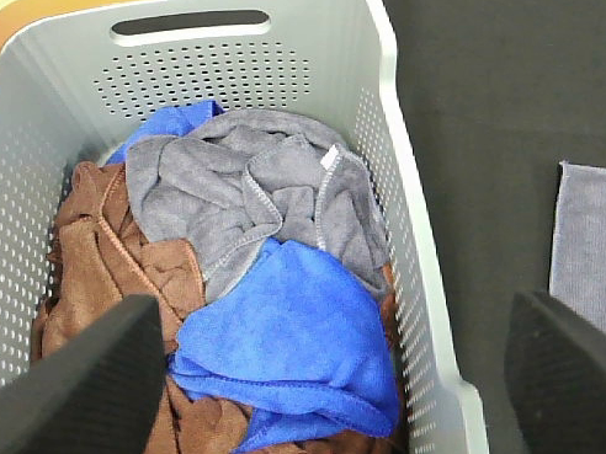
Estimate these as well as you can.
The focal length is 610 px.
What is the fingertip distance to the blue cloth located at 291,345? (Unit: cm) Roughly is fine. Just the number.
31
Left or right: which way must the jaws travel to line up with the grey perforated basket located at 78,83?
left
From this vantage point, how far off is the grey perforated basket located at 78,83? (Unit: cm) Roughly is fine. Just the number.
47
